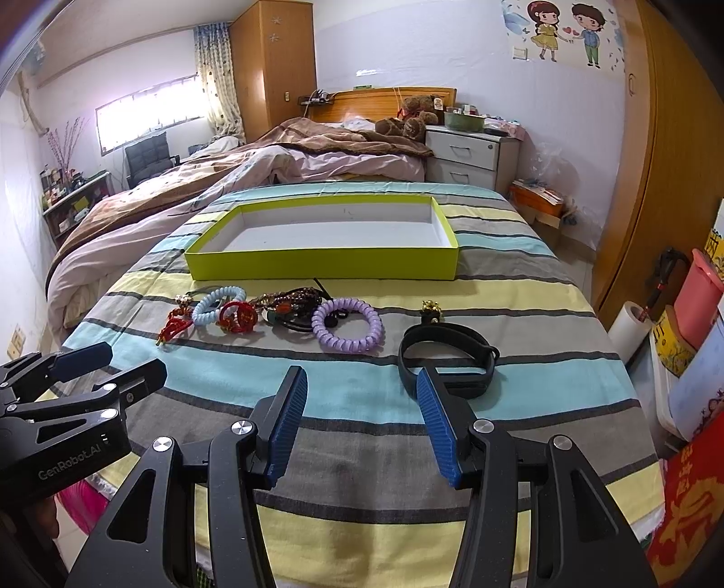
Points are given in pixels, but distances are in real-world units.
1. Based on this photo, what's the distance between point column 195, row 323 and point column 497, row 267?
It's about 29.6 centimeters.
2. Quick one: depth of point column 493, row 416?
It's 14.4 centimeters away.
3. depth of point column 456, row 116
105.7 centimeters or so.
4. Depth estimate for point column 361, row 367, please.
I'd say 18.0 centimeters.
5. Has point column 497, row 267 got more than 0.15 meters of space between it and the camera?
yep
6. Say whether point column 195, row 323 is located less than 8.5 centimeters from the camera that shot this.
nope
